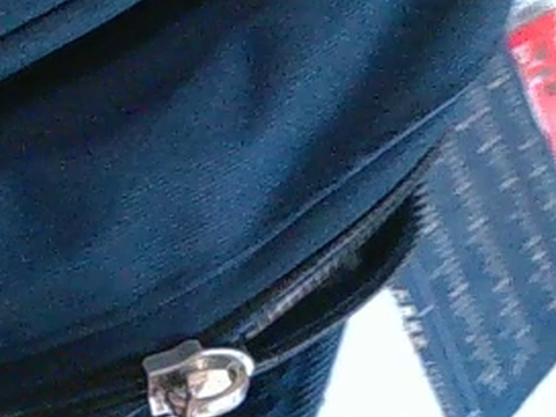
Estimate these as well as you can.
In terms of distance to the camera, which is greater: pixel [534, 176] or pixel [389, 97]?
pixel [534, 176]
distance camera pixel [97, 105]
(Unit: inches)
4.1 in
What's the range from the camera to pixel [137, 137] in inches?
4.1 in
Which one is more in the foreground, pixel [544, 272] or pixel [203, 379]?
pixel [203, 379]
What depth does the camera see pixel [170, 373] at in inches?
3.9 in
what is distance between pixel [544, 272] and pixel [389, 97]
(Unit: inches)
11.3 in
